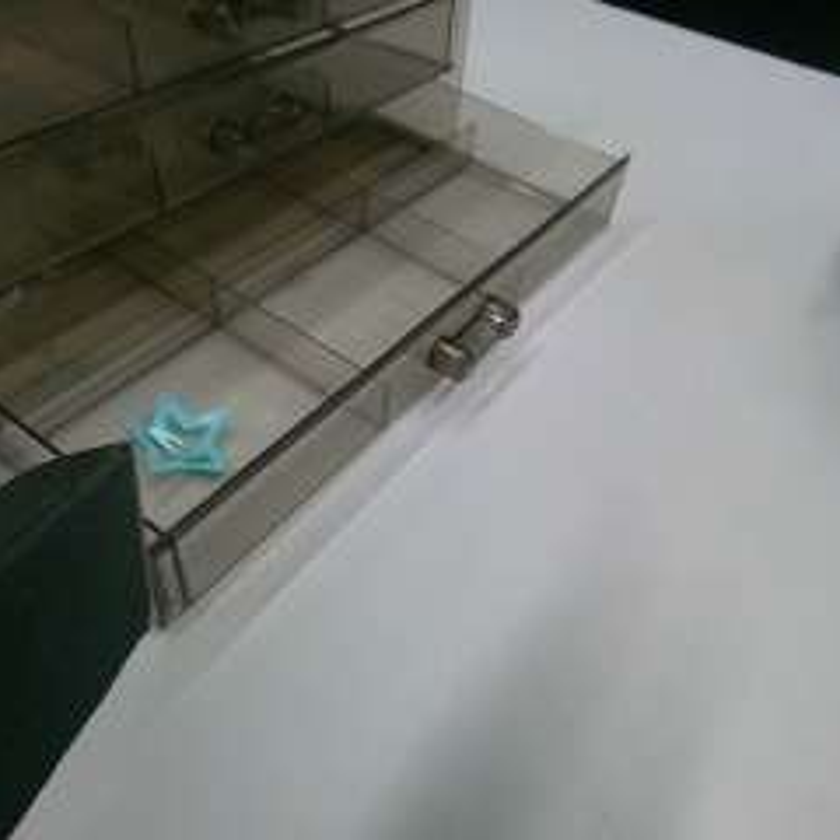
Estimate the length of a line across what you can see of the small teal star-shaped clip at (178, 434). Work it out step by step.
Real span ≈ 2.3 cm
Edge pixels: (134, 434), (218, 434)
Span in the image = 218 - 134 = 84 px
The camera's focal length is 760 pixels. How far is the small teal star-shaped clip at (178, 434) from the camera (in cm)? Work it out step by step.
Depth = focal length · real span / span in the image = 760 · 2.3 / 84 = 20.8 cm
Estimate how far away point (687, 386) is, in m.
0.243
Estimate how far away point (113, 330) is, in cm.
23.0
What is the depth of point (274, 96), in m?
0.226
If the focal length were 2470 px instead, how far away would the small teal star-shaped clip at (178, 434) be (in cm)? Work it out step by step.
Depth = focal length · real span / span in the image = 2470 · 2.3 / 84 = 67.6 cm
